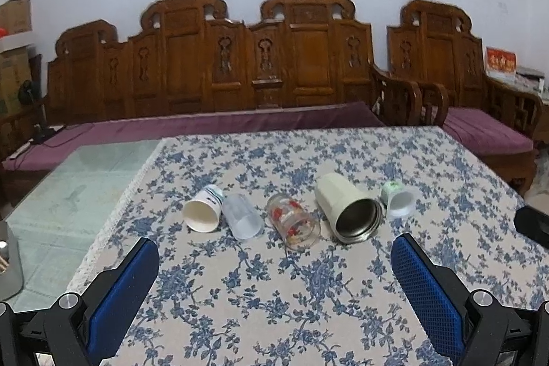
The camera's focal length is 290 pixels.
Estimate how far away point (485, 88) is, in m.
1.464
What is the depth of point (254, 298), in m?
0.388
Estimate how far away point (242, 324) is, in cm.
34.5
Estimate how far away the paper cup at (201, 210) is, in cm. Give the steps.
True span: about 9.1 cm
Edge pixels: (198, 231), (205, 185)
Apparent span = sqrt((205 - 198)^2 + (231 - 185)^2) = 47 px
Distance from the camera = focal length * true span / apparent span = 290 * 9.1 / 47 = 56.1 cm
